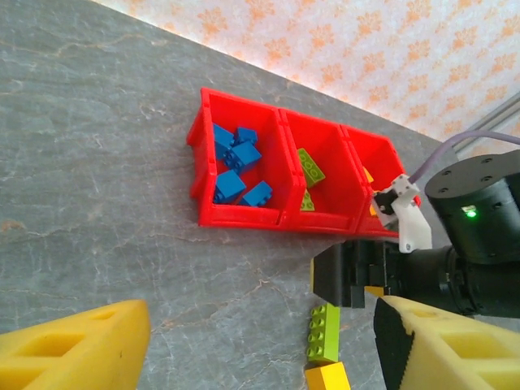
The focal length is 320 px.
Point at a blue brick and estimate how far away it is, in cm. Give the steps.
Location: (240, 158)
Edges: (232, 148), (252, 168)
Apparent span = √((252 - 232)² + (168 - 148)²) = 28 px
Actual span ≈ 4.2 cm
Depth = focal length · actual span / apparent span = 320 · 4.2 / 28 = 48.0 cm
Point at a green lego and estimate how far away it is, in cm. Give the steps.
Location: (323, 336)
Edges: (310, 332), (339, 333)
Apparent span = √((339 - 310)² + (333 - 332)²) = 29 px
Actual span ≈ 3.4 cm
Depth = focal length · actual span / apparent span = 320 · 3.4 / 29 = 37.5 cm
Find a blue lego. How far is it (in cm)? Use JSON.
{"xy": [261, 194], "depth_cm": 42.9}
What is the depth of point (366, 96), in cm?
78.4
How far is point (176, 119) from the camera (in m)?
0.480
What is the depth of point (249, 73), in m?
0.636
